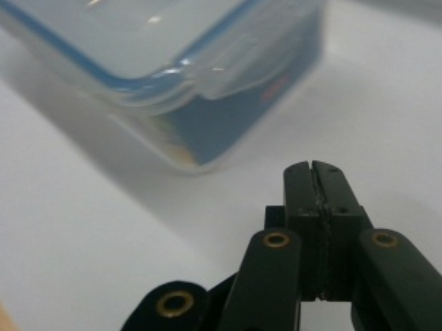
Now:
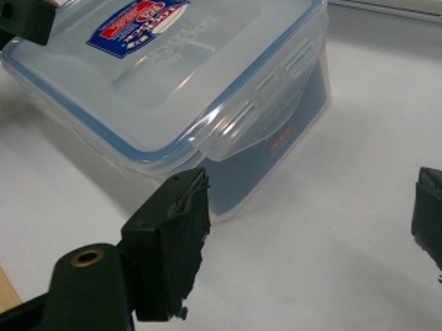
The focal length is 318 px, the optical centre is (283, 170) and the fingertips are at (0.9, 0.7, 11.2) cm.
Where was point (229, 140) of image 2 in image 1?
[224, 77]
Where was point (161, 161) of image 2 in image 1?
[142, 91]
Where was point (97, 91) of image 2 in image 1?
[65, 7]
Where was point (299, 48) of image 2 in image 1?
out of view
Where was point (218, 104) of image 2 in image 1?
[214, 33]
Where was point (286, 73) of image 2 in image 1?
[290, 10]
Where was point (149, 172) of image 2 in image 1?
[127, 104]
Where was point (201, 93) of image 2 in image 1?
[192, 21]
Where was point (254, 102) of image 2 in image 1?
[254, 38]
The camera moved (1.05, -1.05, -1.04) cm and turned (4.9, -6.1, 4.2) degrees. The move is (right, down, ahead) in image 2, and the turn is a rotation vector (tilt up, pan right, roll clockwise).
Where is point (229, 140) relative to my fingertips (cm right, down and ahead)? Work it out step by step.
In image 1: (224, 77)
Lens distortion: small
Without the rotation = (224, 77) rotated by (-4.9, 6.1, -4.2) degrees = (254, 110)
Parallax in y = 110 - 140 = -30 px
Pixels from centre = 110 - 170 = -60 px
Depth = (focal length * move down - pixels from centre * move ahead) / parallax = (318 * (-1.05) - (-60) * (-1.04)) / (-30) = (-333.9 - 62.4) / (-30) = -396.3 / (-30) = 13.2 cm
Right of the camera = (x - centre x) * depth / focal length = (229 - 283) * 13.2 / 318 = -2.2 cm
Down from the camera = (y - centre y) * depth / focal length = (140 - 170) * 13.2 / 318 = -1.2 cm
Offset = (right, down, depth) - fingertips = (-2.2, -1.2, 13.2) - (0.9, 0.7, 11.2) = (-3.1, -1.9, 2.0) cm
If I closed now, would that point be between the fingertips? no
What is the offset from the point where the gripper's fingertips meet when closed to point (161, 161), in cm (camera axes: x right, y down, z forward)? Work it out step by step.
In image 1: (142, 91)
Lens distortion: small
Without the rotation = (142, 91) rotated by (-4.9, 6.1, -4.2) degrees = (179, 131)
Parallax in y = 131 - 161 = -30 px
Pixels from centre = 131 - 170 = -39 px
Depth = (focal length * move down - pixels from centre * move ahead) / parallax = (318 * (-1.05) - (-39) * (-1.04)) / (-30) = (-333.9 - 40.56) / (-30) = -374.46 / (-30) = 12.5 cm
Right of the camera = (x - centre x) * depth / focal length = (161 - 283) * 12.5 / 318 = -4.8 cm
Down from the camera = (y - centre y) * depth / focal length = (161 - 170) * 12.5 / 318 = -0.4 cm
Offset = (right, down, depth) - fingertips = (-4.8, -0.4, 12.5) - (0.9, 0.7, 11.2) = (-5.7, -1.1, 1.3) cm
If I closed now, would that point be between the fingertips? no
